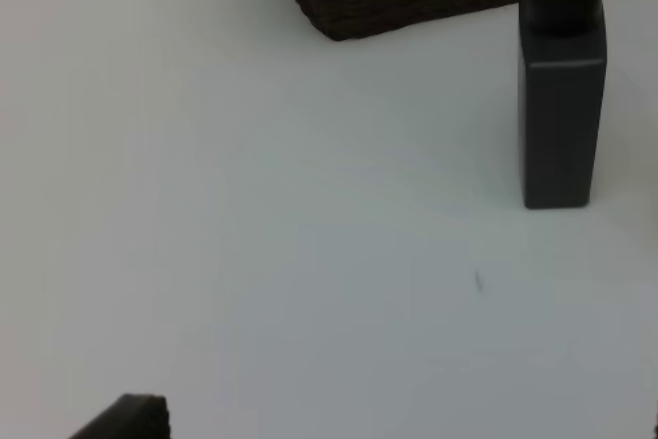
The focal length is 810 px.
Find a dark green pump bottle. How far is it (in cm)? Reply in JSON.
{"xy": [565, 97], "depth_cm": 35.6}
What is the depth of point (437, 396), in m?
0.373
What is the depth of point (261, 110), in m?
0.489
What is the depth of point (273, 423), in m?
0.374
